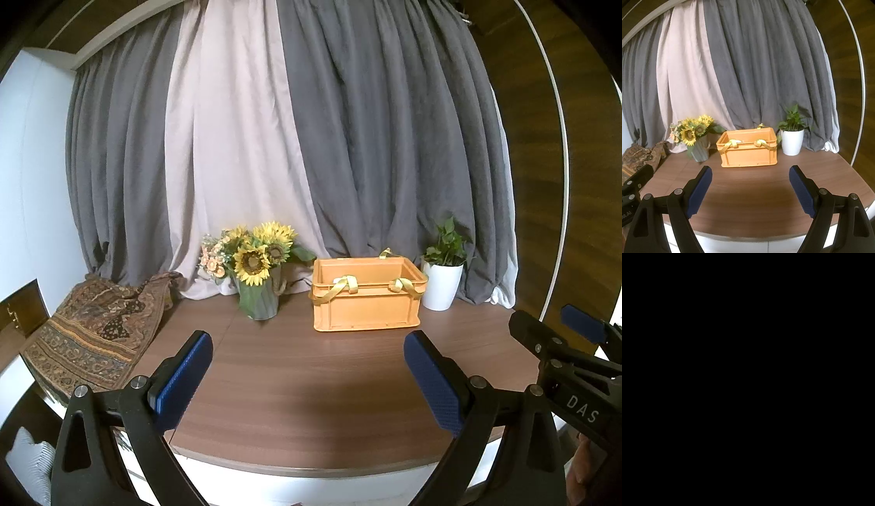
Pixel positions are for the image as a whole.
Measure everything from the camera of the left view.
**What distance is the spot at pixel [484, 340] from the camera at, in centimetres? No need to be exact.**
I'd estimate 49 cm.

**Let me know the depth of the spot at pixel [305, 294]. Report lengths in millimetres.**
Around 820 mm.

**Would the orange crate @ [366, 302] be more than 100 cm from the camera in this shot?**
no

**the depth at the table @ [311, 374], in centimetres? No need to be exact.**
The depth is 47 cm.

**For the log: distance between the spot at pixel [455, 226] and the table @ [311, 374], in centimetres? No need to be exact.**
They're about 62 cm apart.

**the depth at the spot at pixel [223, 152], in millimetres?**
Roughly 640 mm from the viewpoint.

